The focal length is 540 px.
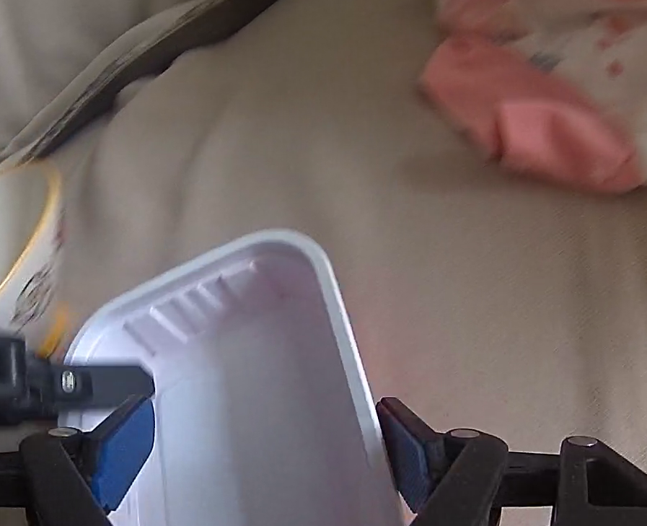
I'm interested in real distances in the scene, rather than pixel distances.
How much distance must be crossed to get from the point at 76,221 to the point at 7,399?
207mm

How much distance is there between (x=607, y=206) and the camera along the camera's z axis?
19.9 cm

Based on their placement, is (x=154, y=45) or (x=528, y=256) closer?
(x=528, y=256)

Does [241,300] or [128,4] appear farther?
[128,4]

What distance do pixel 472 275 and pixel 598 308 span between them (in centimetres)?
5.1

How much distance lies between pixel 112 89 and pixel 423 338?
31.4 centimetres

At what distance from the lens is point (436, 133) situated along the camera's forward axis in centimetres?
25.6

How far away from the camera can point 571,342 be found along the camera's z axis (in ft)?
0.58

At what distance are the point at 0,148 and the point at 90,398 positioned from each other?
42.1 cm

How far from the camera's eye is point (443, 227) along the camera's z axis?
22.0cm

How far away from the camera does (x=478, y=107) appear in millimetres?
248

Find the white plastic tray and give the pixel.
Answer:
(261, 414)

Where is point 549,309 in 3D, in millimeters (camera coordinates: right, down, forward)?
(84, 16, 185)

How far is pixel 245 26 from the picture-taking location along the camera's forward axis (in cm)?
41.4

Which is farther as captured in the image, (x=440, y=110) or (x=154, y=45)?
(x=154, y=45)

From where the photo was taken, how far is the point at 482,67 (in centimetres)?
26.0

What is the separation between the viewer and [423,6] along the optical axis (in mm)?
332

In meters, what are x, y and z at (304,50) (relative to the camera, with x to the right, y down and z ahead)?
(-0.010, -0.144, 0.344)
